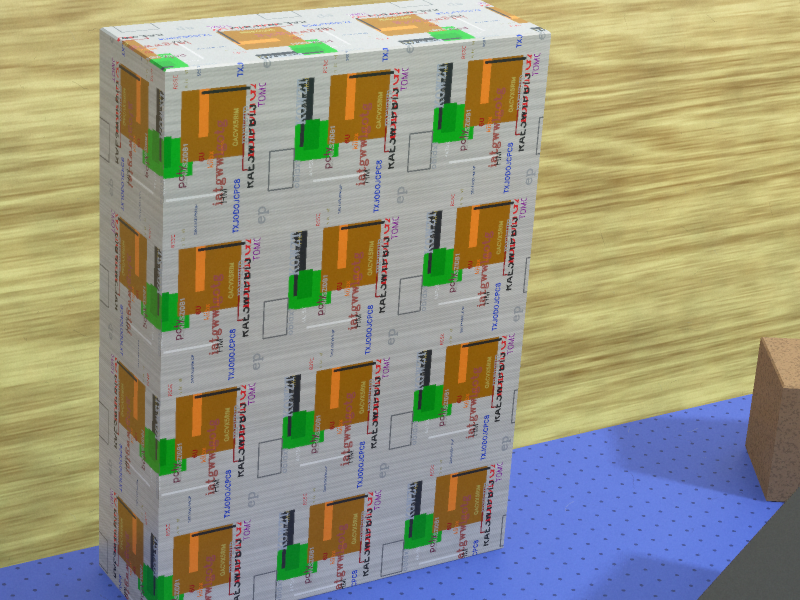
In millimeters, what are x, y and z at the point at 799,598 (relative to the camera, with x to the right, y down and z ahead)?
(140, 105, 690)

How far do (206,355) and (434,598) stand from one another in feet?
0.500

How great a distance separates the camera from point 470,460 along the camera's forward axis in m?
0.812

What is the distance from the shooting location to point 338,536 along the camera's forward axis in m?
0.791

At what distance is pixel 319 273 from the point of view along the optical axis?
0.738 metres

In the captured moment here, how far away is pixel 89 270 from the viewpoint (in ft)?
3.723

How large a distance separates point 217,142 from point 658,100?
670mm

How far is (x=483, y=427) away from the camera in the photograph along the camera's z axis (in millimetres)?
809

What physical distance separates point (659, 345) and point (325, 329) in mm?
686

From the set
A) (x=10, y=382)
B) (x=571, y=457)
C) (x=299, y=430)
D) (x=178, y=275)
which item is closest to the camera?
(x=178, y=275)

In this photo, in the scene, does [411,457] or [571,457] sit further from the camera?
[571,457]

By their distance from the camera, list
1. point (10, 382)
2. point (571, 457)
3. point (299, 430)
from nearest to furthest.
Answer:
point (299, 430)
point (571, 457)
point (10, 382)

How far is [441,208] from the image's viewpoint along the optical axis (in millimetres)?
757

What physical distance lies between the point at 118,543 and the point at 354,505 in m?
0.095

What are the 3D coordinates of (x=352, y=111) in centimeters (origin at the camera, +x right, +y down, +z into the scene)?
(-1.7, -6.9, 71.9)

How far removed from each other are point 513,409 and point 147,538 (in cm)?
16.3

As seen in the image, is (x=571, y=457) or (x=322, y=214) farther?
(x=571, y=457)

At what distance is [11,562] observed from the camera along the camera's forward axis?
1.180 m

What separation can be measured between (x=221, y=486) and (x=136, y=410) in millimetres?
44

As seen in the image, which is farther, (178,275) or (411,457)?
(411,457)

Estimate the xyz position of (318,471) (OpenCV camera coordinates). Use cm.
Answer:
(-3.2, 6.8, 77.3)

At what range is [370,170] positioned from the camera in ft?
2.405

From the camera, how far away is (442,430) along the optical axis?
79.8 cm
